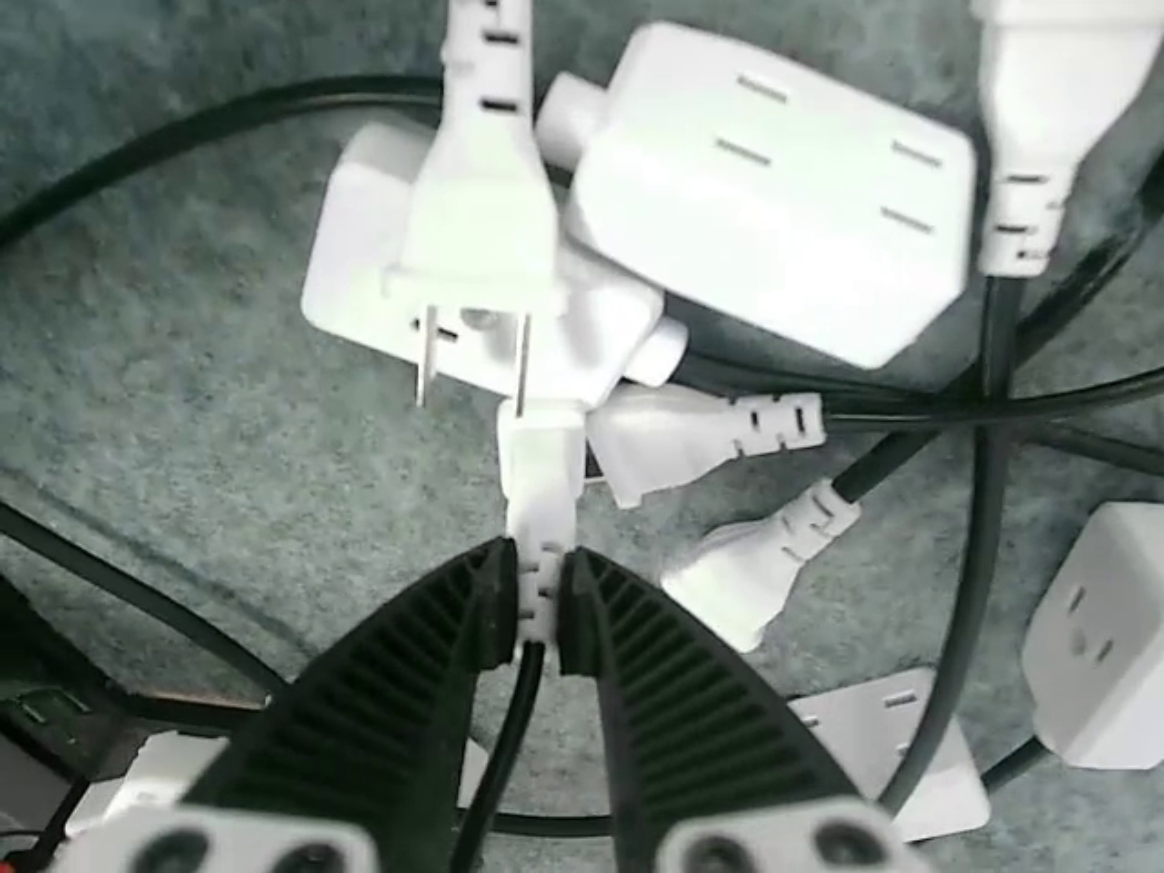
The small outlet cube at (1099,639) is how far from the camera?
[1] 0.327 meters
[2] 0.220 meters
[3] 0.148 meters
[3]
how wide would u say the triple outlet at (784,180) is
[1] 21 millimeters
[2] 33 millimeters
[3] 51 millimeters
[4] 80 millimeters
[2]
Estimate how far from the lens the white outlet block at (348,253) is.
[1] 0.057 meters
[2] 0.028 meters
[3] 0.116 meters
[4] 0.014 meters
[3]
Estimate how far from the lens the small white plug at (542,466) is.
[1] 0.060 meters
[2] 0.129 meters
[2]
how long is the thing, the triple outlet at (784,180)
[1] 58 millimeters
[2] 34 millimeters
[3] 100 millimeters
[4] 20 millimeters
[1]
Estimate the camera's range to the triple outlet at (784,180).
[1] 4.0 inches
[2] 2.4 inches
[1]
